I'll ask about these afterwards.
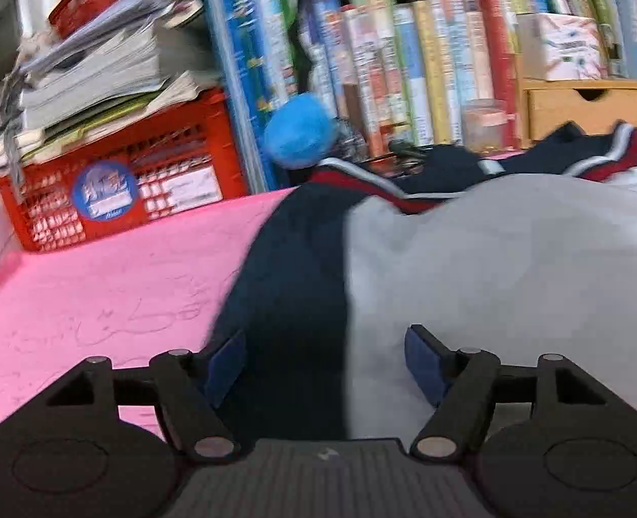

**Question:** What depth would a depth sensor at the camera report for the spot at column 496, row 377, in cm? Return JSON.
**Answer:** {"estimate_cm": 8.2}

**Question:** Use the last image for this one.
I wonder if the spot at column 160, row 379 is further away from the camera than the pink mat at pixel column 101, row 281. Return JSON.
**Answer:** {"estimate": false}

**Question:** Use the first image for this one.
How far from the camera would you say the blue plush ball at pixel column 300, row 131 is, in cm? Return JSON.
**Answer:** {"estimate_cm": 35.1}

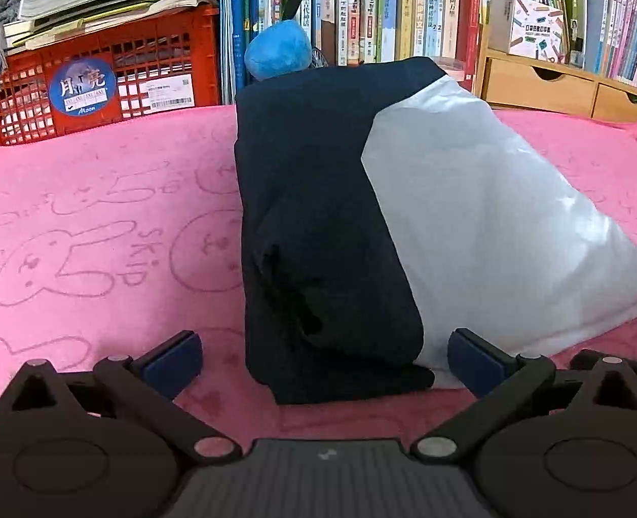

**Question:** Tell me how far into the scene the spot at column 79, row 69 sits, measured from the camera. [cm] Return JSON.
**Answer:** {"estimate_cm": 36.2}

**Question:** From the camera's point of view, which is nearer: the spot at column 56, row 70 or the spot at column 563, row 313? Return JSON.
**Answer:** {"estimate": "spot at column 563, row 313"}

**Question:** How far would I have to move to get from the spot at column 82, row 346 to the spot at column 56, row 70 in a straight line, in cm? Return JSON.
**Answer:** {"estimate_cm": 41.0}

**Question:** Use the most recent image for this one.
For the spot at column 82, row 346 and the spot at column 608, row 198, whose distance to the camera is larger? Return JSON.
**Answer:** {"estimate": "spot at column 608, row 198"}

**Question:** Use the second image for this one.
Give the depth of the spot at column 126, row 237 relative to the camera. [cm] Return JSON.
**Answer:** {"estimate_cm": 21.8}

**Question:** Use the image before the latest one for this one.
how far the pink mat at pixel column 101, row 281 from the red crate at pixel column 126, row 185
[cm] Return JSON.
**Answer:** {"estimate_cm": 14.2}

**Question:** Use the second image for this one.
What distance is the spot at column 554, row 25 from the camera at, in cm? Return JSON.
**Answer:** {"estimate_cm": 41.7}

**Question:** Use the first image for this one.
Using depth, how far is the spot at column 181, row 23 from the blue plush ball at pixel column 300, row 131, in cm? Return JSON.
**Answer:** {"estimate_cm": 18.9}

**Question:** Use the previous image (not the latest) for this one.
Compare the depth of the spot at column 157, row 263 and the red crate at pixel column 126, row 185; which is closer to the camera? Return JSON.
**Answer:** {"estimate": "spot at column 157, row 263"}

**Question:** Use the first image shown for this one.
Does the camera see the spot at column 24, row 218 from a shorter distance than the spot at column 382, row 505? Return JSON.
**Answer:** {"estimate": false}

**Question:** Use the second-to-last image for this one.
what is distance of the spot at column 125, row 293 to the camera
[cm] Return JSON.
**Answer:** {"estimate_cm": 30.2}

